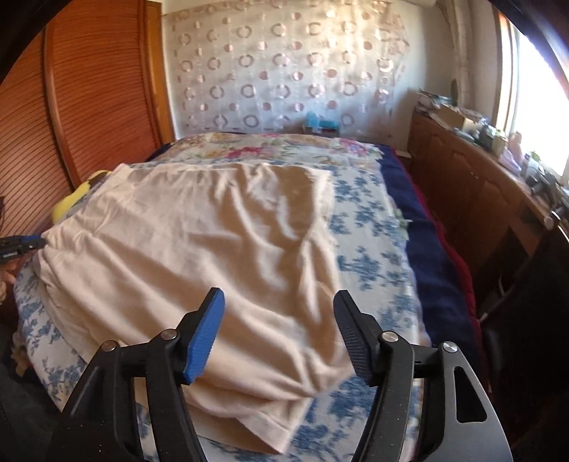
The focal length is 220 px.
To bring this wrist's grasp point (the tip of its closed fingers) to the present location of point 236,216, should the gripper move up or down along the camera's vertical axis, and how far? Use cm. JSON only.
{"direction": "up", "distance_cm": 5.9}

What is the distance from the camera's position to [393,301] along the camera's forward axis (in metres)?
0.19

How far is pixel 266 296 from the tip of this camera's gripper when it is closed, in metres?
0.06

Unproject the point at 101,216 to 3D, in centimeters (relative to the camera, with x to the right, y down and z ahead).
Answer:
(-32.1, -3.4, 29.9)

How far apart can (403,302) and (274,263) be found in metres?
0.14

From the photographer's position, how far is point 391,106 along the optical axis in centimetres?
157.5

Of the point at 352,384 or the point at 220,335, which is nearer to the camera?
the point at 352,384

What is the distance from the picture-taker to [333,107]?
1.73m

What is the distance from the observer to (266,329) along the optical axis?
16.3cm

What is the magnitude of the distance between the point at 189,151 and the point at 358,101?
59.57 inches

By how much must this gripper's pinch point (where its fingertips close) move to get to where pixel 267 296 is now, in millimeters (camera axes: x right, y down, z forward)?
(-11, 16, 54)

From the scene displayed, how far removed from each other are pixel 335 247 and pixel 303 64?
1.99 m

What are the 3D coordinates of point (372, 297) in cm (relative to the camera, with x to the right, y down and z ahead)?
(9.0, 6.0, 19.3)

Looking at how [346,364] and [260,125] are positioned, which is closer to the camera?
[346,364]

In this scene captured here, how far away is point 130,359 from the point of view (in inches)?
2.25

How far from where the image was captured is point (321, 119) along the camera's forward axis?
1810mm

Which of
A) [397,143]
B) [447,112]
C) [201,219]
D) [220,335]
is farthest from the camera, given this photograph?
[397,143]

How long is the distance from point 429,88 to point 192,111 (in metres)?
2.41

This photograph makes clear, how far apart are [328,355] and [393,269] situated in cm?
12.8

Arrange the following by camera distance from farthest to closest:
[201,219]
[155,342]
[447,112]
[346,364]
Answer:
1. [447,112]
2. [201,219]
3. [346,364]
4. [155,342]

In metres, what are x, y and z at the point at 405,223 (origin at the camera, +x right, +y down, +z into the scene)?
(0.446, -0.043, 0.683)

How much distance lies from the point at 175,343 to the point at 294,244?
16.0cm

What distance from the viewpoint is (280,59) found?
1.49 m

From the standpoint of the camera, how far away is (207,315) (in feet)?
0.29

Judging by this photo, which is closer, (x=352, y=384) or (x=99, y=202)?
(x=352, y=384)

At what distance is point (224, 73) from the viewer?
1.63m

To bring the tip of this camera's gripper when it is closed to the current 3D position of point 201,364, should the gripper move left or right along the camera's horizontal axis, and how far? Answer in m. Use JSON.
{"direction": "left", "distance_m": 0.031}
